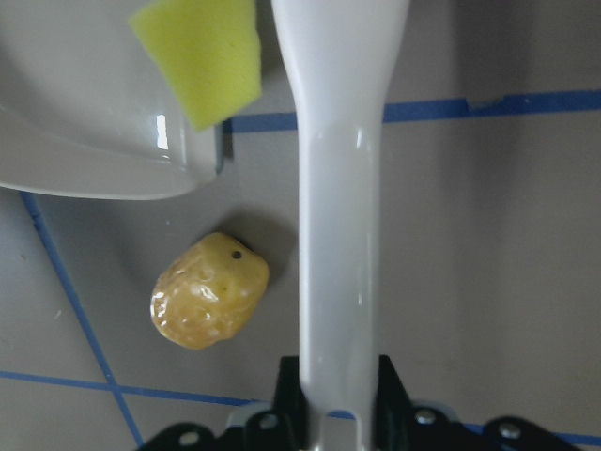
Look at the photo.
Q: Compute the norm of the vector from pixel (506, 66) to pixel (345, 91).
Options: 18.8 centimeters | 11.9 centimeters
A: 11.9 centimeters
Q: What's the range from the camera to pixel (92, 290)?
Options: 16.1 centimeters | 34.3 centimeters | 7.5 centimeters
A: 34.3 centimeters
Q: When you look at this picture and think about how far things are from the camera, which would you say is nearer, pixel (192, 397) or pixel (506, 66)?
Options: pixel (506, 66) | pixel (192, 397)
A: pixel (506, 66)
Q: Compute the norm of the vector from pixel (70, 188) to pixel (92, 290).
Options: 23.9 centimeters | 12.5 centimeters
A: 12.5 centimeters
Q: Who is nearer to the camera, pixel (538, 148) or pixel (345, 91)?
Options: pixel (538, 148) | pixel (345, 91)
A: pixel (345, 91)
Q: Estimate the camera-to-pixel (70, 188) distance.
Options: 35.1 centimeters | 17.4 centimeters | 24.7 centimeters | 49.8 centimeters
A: 24.7 centimeters
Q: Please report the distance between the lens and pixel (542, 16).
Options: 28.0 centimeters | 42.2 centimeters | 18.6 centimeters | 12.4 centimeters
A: 18.6 centimeters
